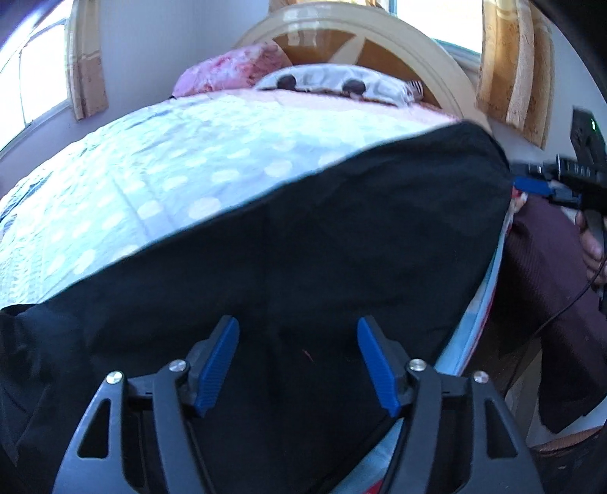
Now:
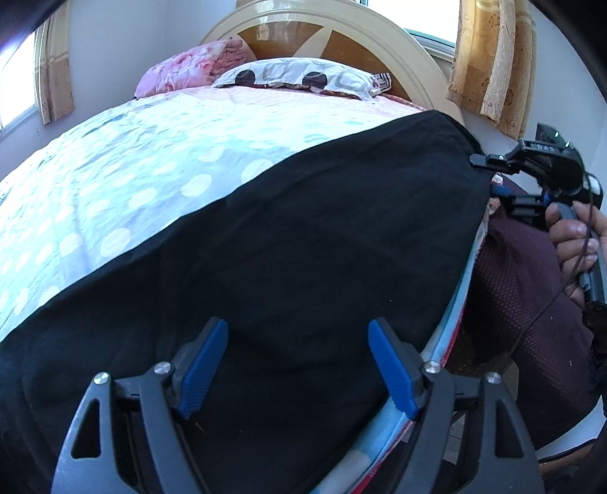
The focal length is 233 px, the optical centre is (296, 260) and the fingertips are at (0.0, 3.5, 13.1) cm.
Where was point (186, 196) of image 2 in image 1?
[270, 175]
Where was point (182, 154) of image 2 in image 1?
[252, 144]
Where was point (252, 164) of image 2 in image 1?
[326, 154]
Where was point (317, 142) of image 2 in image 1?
[376, 142]
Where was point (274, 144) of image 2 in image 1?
[340, 140]
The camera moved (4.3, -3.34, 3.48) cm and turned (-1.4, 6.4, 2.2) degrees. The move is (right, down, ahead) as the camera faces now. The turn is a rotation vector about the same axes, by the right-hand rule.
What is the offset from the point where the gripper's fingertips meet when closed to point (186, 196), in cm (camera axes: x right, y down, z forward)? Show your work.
In image 1: (270, 175)
Lens distortion: too large to triangulate
Depth by eye ≈ 18.5 cm
Right of the camera ≈ -9.8 cm
Down from the camera ≈ -5.7 cm
From the fingertips = (right, down, depth) - fingertips = (-9.8, -5.7, 18.5) - (0.0, 3.5, 13.1) = (-9.8, -9.2, 5.4) cm
Is that point where the fingertips would close? no
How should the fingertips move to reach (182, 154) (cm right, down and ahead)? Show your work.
In image 1: (252, 144)
Lens distortion: too large to triangulate
Depth by eye ≈ 24.7 cm
Right of the camera ≈ -14.4 cm
Down from the camera ≈ -13.4 cm
From the fingertips = (right, down, depth) - fingertips = (-14.4, -13.4, 24.7) - (0.0, 3.5, 13.1) = (-14.4, -16.9, 11.6) cm
Is that point where the fingertips would close? no
